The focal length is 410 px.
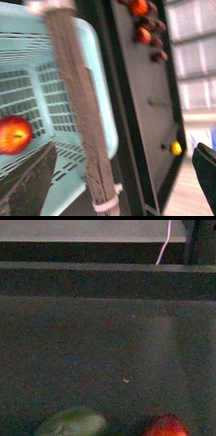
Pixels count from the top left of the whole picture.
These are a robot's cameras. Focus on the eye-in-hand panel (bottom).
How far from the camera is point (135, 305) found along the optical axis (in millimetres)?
820

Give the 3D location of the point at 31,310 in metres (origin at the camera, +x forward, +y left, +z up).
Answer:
(0.786, 0.150, 0.034)

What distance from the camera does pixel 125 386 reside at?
2.108ft

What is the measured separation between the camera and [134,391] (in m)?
0.636

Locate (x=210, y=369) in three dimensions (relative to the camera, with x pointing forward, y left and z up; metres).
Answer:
(0.694, -0.164, -0.067)

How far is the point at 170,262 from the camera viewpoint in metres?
0.905

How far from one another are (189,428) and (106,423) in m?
0.121

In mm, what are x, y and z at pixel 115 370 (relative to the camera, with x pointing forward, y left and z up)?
(671, -10, -68)

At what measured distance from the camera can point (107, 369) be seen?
26.44 inches

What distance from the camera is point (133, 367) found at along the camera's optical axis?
68.2 cm

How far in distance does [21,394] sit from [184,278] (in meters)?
0.397

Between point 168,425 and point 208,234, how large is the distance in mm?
423

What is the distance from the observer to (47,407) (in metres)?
0.595

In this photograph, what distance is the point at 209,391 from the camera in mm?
653

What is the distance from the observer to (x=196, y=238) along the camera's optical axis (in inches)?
32.34
